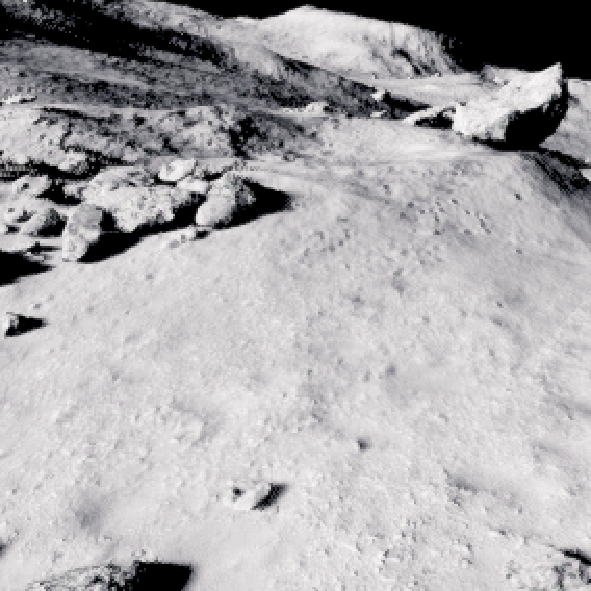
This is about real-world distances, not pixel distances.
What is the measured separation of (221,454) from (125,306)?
5.36 m

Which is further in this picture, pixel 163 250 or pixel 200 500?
pixel 163 250

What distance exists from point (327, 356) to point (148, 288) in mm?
4752

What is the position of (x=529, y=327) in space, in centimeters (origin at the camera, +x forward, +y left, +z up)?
(1078, -395, -54)

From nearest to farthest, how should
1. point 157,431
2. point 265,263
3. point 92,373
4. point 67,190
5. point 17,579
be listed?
1. point 17,579
2. point 157,431
3. point 92,373
4. point 265,263
5. point 67,190

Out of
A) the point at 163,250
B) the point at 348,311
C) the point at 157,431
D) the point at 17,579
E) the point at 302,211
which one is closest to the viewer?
the point at 17,579

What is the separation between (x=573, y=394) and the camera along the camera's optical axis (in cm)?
844

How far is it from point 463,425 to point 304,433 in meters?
1.98

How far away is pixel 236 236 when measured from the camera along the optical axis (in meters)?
15.1

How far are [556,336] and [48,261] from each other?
10.7m

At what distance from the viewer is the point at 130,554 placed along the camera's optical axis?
21.9 ft

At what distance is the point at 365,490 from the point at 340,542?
2.71 feet

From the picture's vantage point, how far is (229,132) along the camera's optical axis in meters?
27.8

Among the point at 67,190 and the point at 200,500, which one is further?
the point at 67,190

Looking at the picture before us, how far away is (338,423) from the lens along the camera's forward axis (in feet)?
27.5

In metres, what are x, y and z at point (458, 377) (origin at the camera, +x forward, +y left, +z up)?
(9.32, -2.37, -1.18)

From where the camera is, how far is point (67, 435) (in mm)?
9158

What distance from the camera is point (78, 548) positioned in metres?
6.90

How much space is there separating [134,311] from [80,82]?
132 ft

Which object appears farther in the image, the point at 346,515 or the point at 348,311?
the point at 348,311

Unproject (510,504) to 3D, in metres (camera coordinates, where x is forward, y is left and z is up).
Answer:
(6.46, -2.18, -2.11)

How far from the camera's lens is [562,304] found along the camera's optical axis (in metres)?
11.8

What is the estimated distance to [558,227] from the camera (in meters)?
15.3
